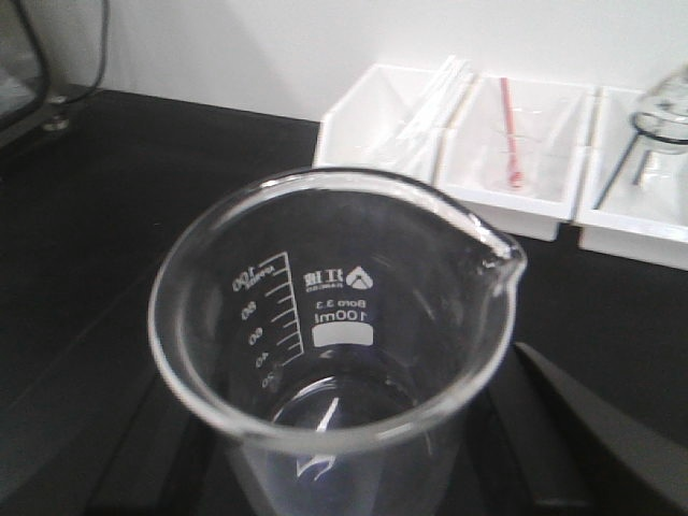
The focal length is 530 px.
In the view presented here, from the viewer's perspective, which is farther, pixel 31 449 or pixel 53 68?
pixel 53 68

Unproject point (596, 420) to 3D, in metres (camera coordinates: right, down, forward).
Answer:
(0.037, 0.026, 0.080)

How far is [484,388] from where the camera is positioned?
0.303ft

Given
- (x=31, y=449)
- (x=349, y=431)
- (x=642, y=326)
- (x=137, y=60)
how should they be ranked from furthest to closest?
(x=137, y=60) > (x=642, y=326) > (x=31, y=449) > (x=349, y=431)

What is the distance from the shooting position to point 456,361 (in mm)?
113

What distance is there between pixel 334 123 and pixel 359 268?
0.60 meters

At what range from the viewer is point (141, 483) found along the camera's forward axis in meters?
0.07

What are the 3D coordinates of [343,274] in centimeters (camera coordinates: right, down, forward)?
(0.0, 0.8, 12.8)

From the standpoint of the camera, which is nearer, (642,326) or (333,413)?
(333,413)

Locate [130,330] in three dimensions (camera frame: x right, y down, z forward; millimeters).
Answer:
(-231, 95, 578)

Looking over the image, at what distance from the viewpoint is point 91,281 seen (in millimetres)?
641

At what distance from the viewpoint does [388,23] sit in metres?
0.77

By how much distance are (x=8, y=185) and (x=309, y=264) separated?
865 mm

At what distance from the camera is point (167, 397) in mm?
89

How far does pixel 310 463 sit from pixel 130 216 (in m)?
0.72

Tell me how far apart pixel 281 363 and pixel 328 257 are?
0.03m

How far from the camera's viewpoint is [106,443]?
80 millimetres

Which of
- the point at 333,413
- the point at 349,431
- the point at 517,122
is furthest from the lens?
the point at 517,122

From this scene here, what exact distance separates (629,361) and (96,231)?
64.9 cm

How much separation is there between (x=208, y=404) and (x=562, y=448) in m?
0.06

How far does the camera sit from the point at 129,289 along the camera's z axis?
24.66 inches

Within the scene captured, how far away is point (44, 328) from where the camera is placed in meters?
0.59

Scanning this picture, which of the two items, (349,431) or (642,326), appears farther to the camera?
(642,326)
